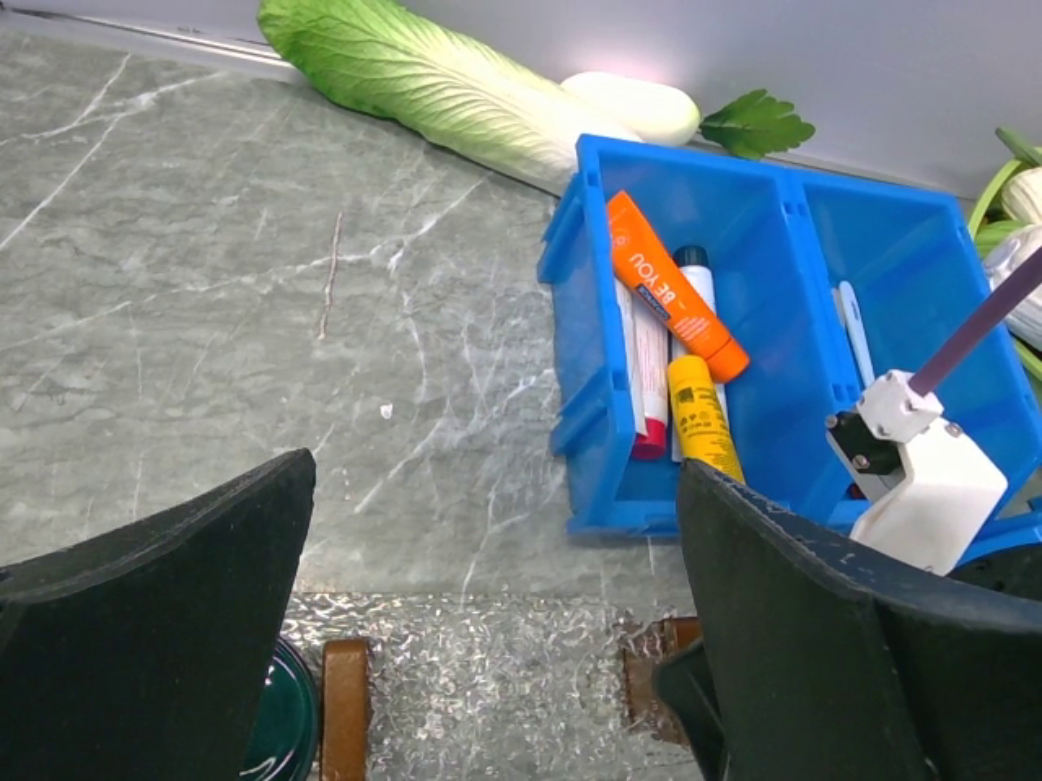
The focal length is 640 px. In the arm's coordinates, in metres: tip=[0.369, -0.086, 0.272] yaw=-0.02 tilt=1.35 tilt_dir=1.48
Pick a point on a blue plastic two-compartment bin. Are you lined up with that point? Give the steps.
Blue plastic two-compartment bin: pixel (783, 231)
Going straight down, the gripper lands at: (389, 610)
Error right in the image ≈ 0.225 m
Error up in the image ≈ 0.236 m
Image right, in the arm's axes = (cos(yaw), sin(yaw)) = (cos(-0.02), sin(-0.02)) = (1.000, -0.020)
Image up, in the arm's axes = (-sin(yaw), cos(yaw)) = (0.020, 1.000)
Move = error right × image right + error up × image up = 0.225 × (1.000, -0.020) + 0.236 × (0.020, 1.000) = (0.230, 0.231) m
Goal = tip + move = (0.369, -0.086) + (0.230, 0.231) = (0.599, 0.145) m
Length of the move = √(0.230² + 0.231²) = 0.326 m
Lined up (within 0.02 m)? 0.326 ≥ 0.02, so no
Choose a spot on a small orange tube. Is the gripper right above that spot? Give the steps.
Small orange tube: pixel (642, 261)
Going straight down, the gripper lands at: (389, 610)
Error right in the image ≈ 0.143 m
Error up in the image ≈ 0.229 m
Image right, in the arm's axes = (cos(yaw), sin(yaw)) = (cos(-0.02), sin(-0.02)) = (1.000, -0.020)
Image up, in the arm's axes = (-sin(yaw), cos(yaw)) = (0.020, 1.000)
Move = error right × image right + error up × image up = 0.143 × (1.000, -0.020) + 0.229 × (0.020, 1.000) = (0.148, 0.226) m
Goal = tip + move = (0.369, -0.086) + (0.148, 0.226) = (0.517, 0.140) m
Length of the move = √(0.148² + 0.226²) = 0.270 m
Lined up (within 0.02 m)? 0.270 ≥ 0.02, so no
